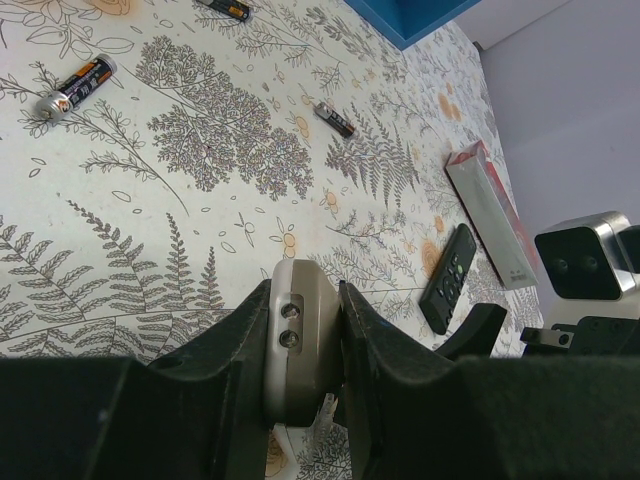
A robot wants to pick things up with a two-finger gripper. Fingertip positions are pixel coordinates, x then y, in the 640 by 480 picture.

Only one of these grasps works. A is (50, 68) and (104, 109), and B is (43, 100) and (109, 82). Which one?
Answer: A

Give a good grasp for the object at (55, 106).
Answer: [[43, 59], [110, 118]]

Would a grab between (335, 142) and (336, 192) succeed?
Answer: No

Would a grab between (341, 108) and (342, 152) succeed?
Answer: Yes

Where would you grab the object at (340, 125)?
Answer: [[334, 101], [334, 147]]

